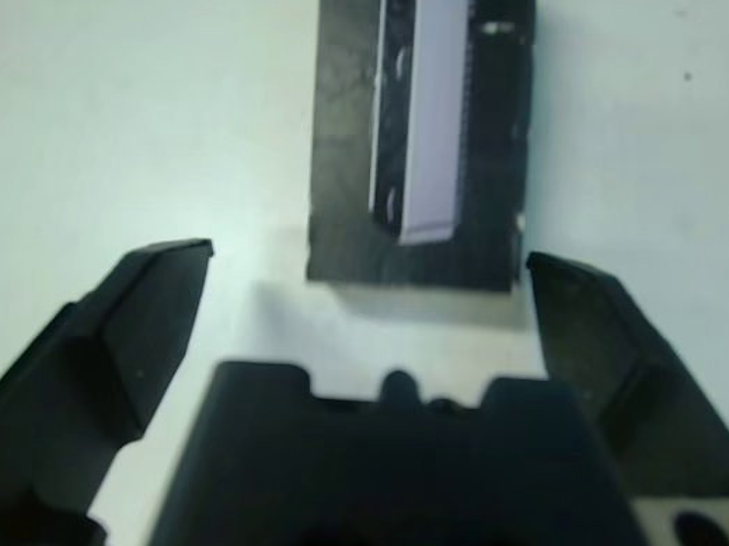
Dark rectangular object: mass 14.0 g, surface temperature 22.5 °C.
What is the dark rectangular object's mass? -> The dark rectangular object's mass is 14.0 g.
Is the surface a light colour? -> Yes, the surface is whitish.
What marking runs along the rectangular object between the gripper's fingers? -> A pale lavender stripe runs lengthwise along it.
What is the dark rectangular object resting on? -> A pale, flat surface.
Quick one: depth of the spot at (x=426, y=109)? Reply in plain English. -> 120 mm.
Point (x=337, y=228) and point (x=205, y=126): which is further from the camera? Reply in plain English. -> That's point (x=205, y=126).
